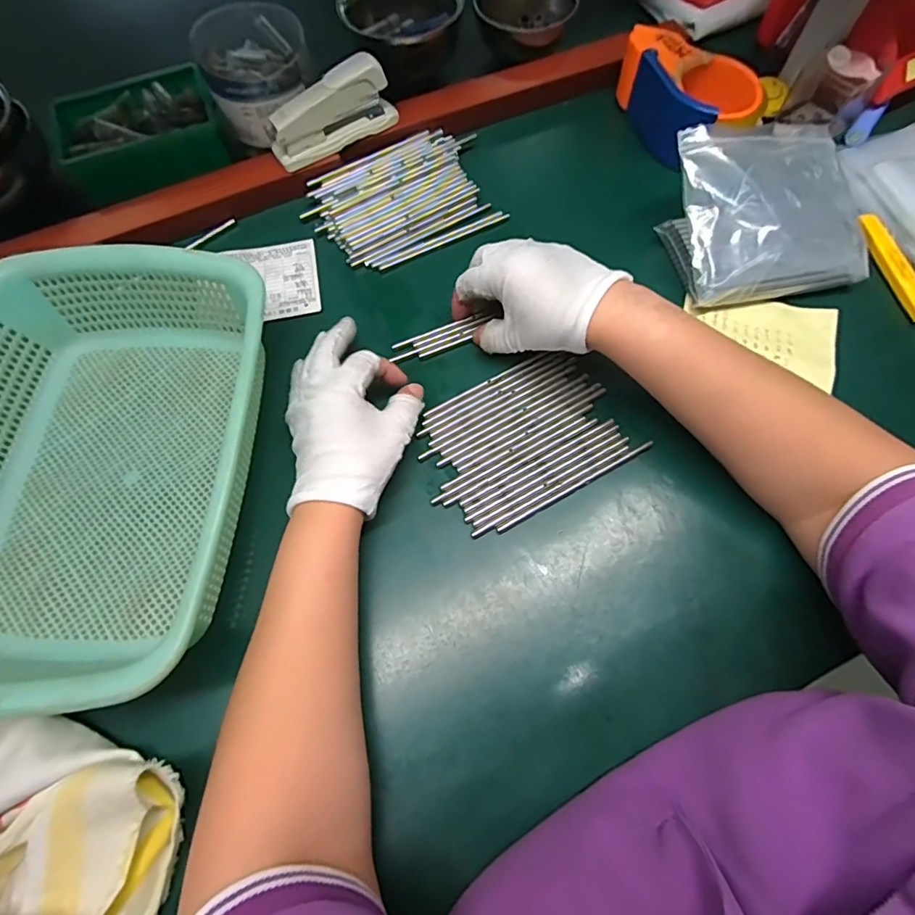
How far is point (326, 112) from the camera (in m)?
0.436
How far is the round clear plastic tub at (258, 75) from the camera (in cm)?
46.3
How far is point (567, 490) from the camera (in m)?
0.352
